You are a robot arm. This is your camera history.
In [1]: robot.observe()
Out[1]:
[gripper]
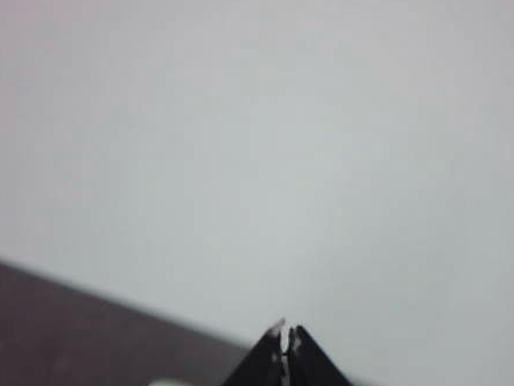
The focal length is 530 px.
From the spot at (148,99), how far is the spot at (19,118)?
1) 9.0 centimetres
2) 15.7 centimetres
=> 2
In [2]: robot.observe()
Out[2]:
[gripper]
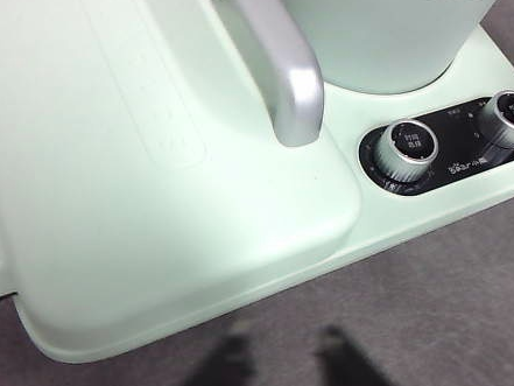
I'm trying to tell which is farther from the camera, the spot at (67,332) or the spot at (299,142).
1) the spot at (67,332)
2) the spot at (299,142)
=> 2
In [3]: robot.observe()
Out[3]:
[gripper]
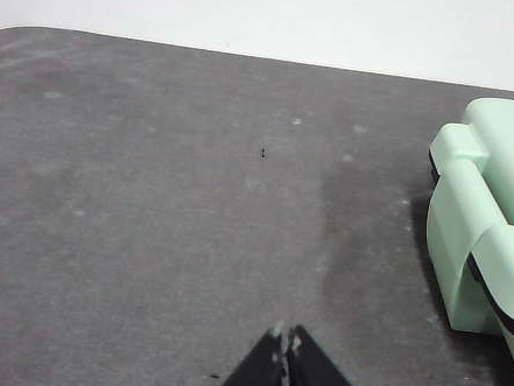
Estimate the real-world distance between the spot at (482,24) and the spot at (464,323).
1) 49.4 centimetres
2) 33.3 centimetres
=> 1
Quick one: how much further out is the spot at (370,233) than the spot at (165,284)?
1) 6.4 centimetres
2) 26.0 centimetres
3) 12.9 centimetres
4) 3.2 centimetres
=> 1
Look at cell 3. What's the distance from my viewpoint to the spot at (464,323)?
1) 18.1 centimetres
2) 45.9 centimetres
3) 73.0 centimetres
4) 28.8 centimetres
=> 4
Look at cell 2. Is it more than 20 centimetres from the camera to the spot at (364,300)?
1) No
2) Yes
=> 2
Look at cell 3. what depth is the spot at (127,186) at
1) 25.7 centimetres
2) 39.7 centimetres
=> 2
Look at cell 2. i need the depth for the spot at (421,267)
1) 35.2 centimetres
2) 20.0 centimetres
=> 1
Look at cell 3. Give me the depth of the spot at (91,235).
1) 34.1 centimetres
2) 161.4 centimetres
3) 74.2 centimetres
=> 1
